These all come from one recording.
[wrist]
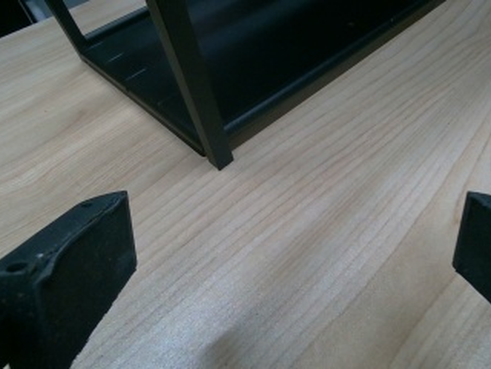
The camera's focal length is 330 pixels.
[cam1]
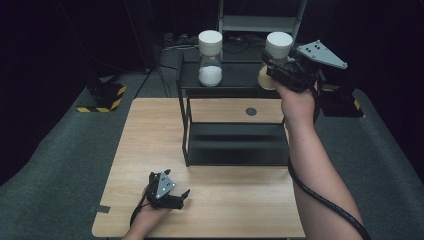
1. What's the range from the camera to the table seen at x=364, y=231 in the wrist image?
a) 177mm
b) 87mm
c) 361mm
a
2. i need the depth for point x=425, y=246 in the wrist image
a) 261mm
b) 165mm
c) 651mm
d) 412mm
b
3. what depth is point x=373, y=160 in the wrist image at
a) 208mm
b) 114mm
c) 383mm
a
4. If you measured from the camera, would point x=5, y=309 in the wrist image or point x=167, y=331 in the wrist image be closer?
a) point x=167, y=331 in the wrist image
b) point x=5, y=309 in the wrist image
b
